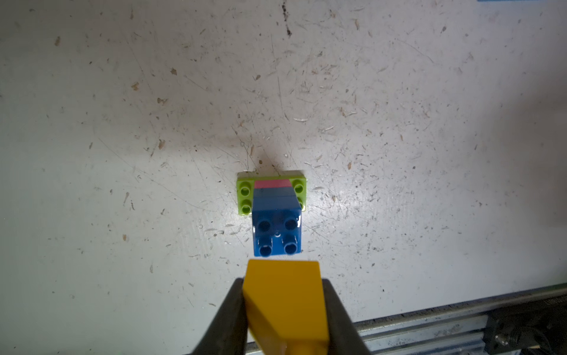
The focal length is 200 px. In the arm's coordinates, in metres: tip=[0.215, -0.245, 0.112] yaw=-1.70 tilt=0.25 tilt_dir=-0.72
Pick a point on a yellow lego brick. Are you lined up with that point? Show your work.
Yellow lego brick: at (282, 287)
Spot straight below the gripper: (275, 247)
Gap right in the picture ≈ -0.002 m
Gap up in the picture ≈ 0.017 m (as if seen from straight overhead; perspective puts the point's pixel below the landing spot)
Picture right, in the arm's axes = (cos(yaw), sin(yaw)) = (cos(-1.70), sin(-1.70)) = (-0.129, -0.992)
Picture up, in the arm's axes = (-sin(yaw), cos(yaw)) = (0.992, -0.129)
Move = gap right * picture right + gap up * picture up = -0.002 * (-0.129, -0.992) + 0.017 * (0.992, -0.129) = (0.017, 0.000) m
New position = tip + move = (0.215, -0.245) + (0.017, 0.000) = (0.232, -0.245) m
Length of the move = sqrt(0.017^2 + 0.000^2) = 0.017 m
Lined up (within 0.02 m)? 0.017 < 0.02, so yes
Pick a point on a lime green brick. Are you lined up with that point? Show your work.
Lime green brick: at (245, 182)
Spot straight below the gripper: (275, 247)
Gap right in the picture ≈ -0.020 m
Gap up in the picture ≈ 0.025 m
Picture right, in the arm's axes = (cos(yaw), sin(yaw)) = (cos(-1.70), sin(-1.70)) = (-0.129, -0.992)
Picture up, in the arm's axes = (-sin(yaw), cos(yaw)) = (0.992, -0.129)
Move = gap right * picture right + gap up * picture up = -0.020 * (-0.129, -0.992) + 0.025 * (0.992, -0.129) = (0.027, 0.017) m
New position = tip + move = (0.215, -0.245) + (0.027, 0.017) = (0.242, -0.228) m
Length of the move = sqrt(0.027^2 + 0.017^2) = 0.032 m
Lined up (within 0.02 m)? 0.032 >= 0.02, so no
